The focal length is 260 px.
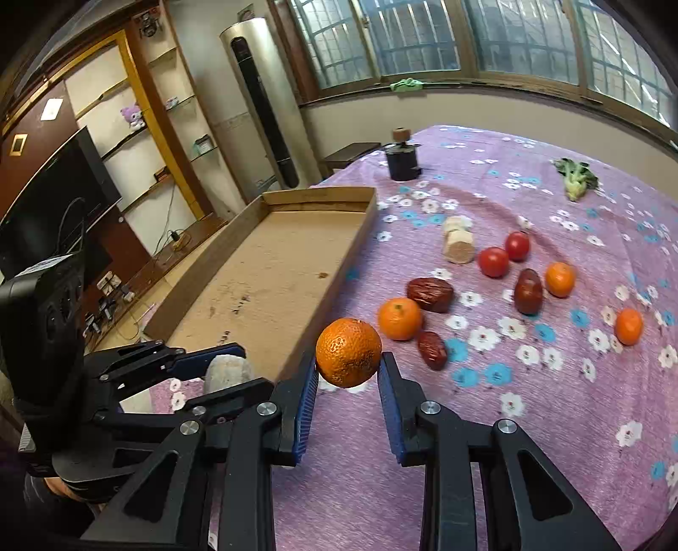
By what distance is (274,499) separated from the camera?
13.7cm

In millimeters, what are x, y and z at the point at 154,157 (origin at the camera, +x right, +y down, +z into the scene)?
(-1416, -1001, 1357)

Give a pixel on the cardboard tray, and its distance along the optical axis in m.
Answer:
(271, 271), 0.311 m

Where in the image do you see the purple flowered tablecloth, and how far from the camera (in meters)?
(529, 424), 0.132 meters

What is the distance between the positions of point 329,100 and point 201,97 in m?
0.978

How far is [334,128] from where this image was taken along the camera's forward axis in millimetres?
1702

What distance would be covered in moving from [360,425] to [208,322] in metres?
0.211

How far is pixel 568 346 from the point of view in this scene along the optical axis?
155 mm

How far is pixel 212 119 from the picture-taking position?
1.510 m

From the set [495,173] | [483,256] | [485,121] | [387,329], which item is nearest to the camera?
[387,329]

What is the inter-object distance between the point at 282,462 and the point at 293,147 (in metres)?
2.047

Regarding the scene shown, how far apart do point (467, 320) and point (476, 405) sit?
76 millimetres

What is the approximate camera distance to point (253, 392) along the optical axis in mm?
133

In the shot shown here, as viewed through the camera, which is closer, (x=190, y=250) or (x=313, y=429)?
(x=313, y=429)

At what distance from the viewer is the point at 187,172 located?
60.70 inches

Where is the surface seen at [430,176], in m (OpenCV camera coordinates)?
(0.148, -0.202, 0.409)

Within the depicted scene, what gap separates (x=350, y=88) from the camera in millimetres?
1458

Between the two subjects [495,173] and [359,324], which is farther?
[495,173]

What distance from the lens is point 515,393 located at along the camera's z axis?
151 millimetres
